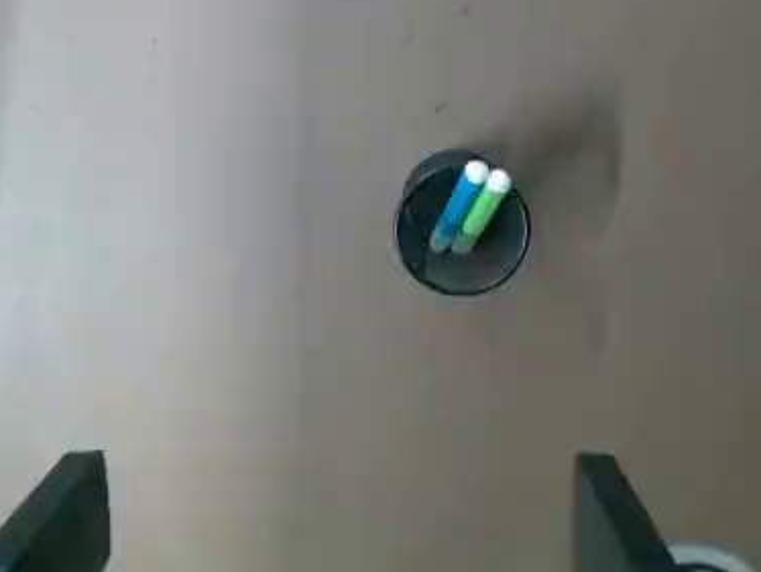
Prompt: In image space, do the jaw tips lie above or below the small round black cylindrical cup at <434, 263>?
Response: below

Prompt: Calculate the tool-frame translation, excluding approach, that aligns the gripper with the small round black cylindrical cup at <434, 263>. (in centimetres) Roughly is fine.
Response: right: 4 cm / down: 5 cm

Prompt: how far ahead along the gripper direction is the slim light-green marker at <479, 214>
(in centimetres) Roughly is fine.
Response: 37 cm

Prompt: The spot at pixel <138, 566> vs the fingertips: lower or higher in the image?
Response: lower

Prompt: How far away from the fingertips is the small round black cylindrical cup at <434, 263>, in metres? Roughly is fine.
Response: 0.42 m

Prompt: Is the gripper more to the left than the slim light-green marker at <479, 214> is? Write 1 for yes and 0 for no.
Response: 1

